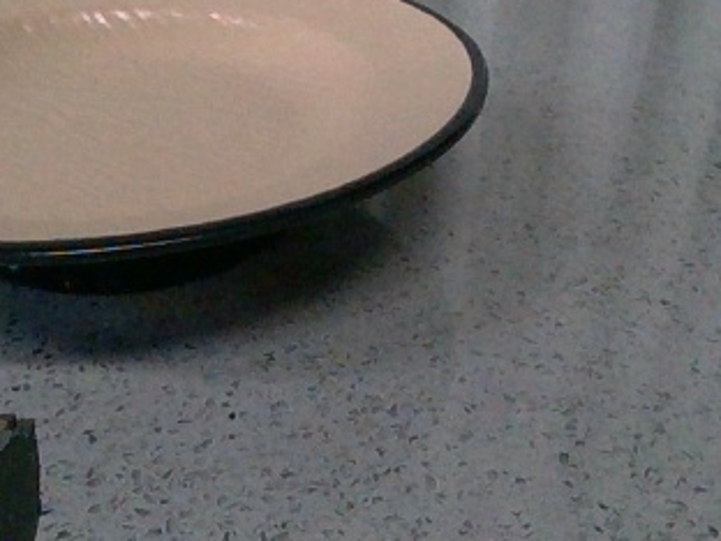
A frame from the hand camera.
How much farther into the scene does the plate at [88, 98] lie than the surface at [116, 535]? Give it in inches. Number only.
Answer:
5.3
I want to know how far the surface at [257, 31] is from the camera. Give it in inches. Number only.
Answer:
13.3
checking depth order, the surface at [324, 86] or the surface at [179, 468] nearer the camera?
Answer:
surface at [179, 468]
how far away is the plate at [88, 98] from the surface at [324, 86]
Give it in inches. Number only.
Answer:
3.3
